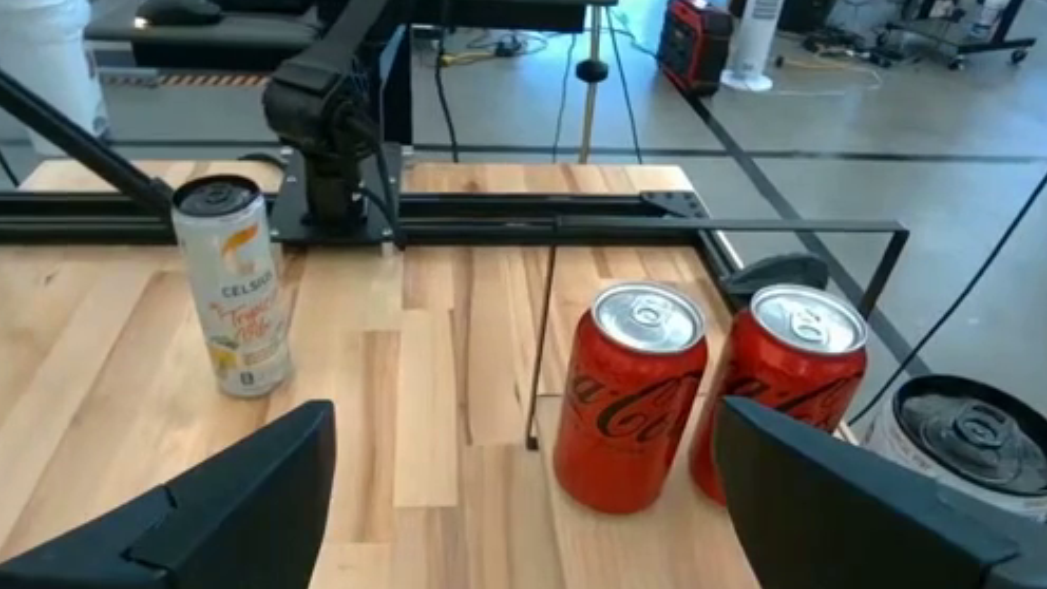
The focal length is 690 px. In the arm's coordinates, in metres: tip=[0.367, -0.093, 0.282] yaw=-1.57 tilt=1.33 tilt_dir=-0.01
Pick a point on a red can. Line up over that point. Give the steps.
Red can: at (638, 347)
Where the gripper would land: below the image
Error right in the image ~ 0.072 m
Error up in the image ~ 0.167 m
Image right, in the arm's axes = (cos(yaw), sin(yaw)) = (cos(-1.57), sin(-1.57)) = (0.001, -1.000)
Image up, in the arm's axes = (-sin(yaw), cos(yaw)) = (1.000, 0.001)
Move = error right * image right + error up * image up = 0.072 * (0.001, -1.000) + 0.167 * (1.000, 0.001) = (0.167, -0.072) m
Target = tip + move = (0.367, -0.093) + (0.167, -0.072) = (0.534, -0.165) m
Distance to move = sqrt(0.167**2 + (-0.072)**2) = 0.182 m
Lined up to begin with (within 0.02 m)? 0.182 >= 0.02, so no
